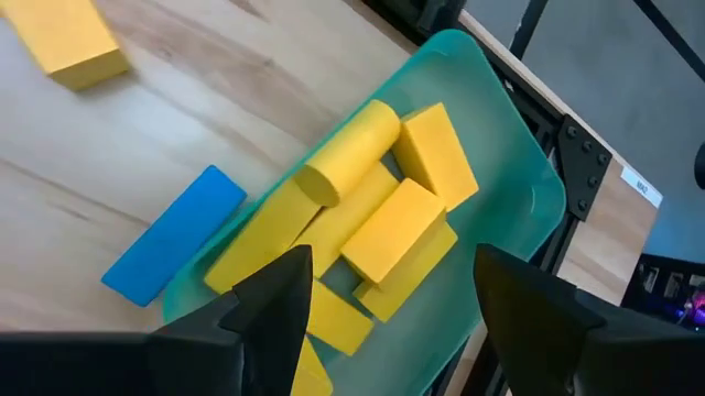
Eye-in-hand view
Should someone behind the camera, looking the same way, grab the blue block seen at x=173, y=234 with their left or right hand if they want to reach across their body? right
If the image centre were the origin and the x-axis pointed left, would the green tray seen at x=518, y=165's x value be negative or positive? negative
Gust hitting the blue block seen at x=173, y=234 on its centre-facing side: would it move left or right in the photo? left
